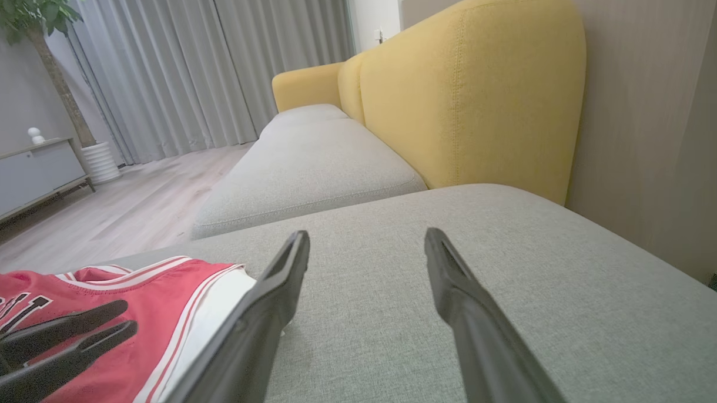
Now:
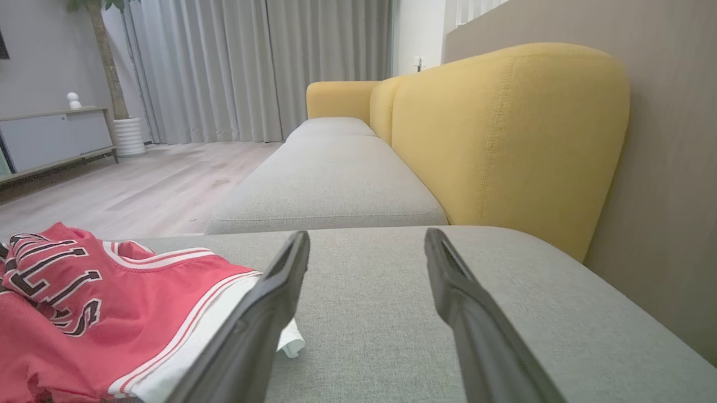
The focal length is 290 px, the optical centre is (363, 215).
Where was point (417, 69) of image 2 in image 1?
[379, 42]
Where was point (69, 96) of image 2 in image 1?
[30, 131]
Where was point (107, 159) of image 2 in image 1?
[83, 189]
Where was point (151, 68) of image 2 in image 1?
[109, 88]
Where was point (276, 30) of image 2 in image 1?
[229, 27]
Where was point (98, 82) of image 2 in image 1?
[57, 112]
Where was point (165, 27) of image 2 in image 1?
[114, 44]
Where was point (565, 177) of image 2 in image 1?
[532, 123]
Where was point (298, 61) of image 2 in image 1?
[258, 55]
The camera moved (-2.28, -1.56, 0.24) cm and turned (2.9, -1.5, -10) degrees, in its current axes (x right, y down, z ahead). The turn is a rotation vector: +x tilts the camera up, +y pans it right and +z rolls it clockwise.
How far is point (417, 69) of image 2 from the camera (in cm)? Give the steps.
In image 1: (379, 42)
Lens distortion: small
Without the rotation = (379, 42) rotated by (-2.9, 1.5, 10) degrees = (414, 67)
Parallax in x = 414 - 417 = -3 px, too small to triangulate
Depth ≈ 221.2 cm
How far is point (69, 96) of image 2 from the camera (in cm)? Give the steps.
In image 1: (30, 131)
Lens distortion: too large to triangulate
Depth ≈ 230.0 cm
